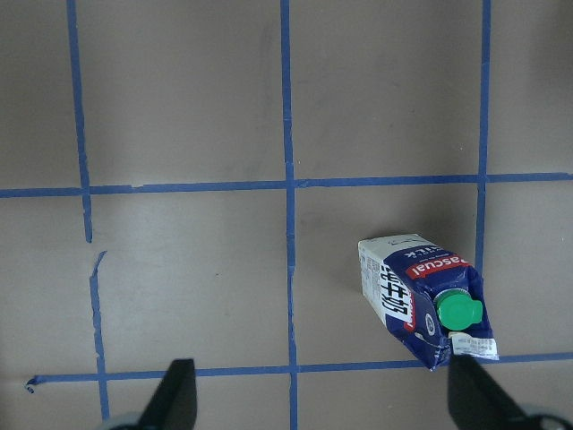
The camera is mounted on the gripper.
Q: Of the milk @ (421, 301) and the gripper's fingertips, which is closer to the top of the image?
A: the milk @ (421, 301)
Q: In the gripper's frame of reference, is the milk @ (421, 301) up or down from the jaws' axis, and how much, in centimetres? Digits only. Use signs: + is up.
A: -3.1
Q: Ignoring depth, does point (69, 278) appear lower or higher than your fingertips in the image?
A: higher
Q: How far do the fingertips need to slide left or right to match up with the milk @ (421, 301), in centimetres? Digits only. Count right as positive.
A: +9.9
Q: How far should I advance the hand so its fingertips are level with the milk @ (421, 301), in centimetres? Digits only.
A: 18.6
